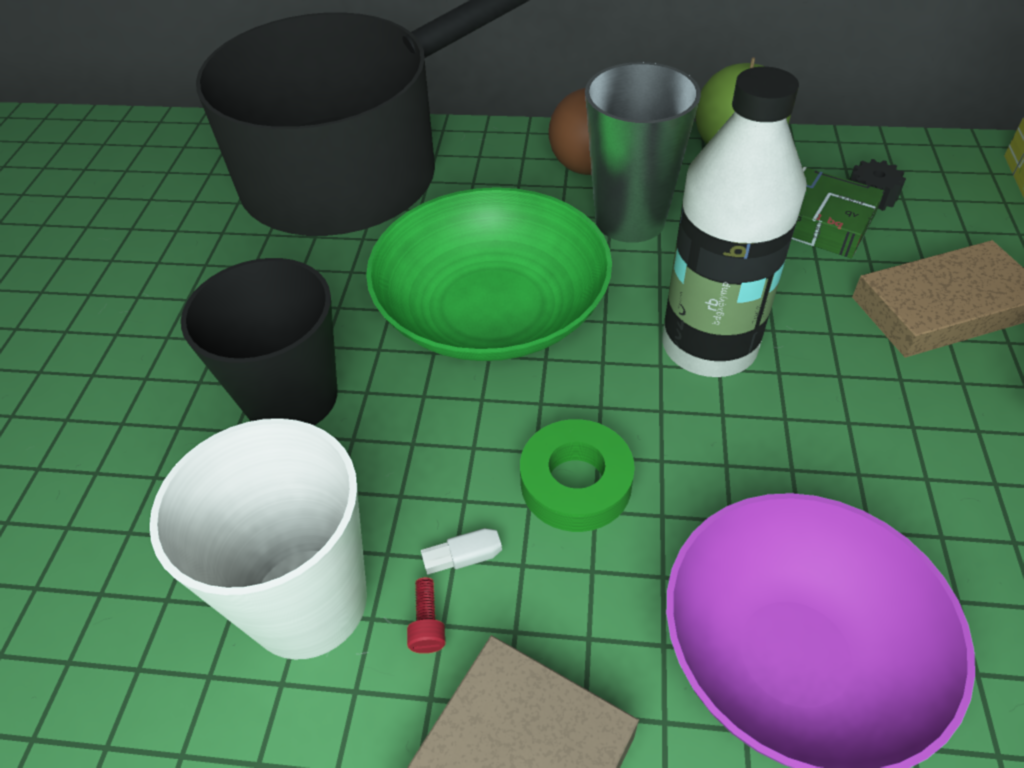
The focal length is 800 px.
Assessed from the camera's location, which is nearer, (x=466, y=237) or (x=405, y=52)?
(x=466, y=237)

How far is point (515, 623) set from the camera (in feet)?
1.362

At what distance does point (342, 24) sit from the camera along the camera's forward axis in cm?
66.1

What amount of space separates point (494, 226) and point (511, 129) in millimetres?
159

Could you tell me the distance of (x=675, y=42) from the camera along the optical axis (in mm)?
921

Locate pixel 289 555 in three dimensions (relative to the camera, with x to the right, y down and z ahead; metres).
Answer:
(-0.122, 0.094, 0.439)

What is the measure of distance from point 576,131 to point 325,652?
1.353 ft

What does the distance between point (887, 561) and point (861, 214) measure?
285mm

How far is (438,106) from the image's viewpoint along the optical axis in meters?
1.017

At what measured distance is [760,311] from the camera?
47.9cm

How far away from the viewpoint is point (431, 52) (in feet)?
2.095

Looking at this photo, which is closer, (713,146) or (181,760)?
(181,760)

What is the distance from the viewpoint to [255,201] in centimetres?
61.7

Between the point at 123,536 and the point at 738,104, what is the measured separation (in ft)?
1.332

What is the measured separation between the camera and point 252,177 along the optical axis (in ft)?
1.950

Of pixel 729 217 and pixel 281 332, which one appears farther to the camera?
pixel 281 332

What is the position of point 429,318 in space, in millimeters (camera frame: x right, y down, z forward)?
(-57, -45, 553)
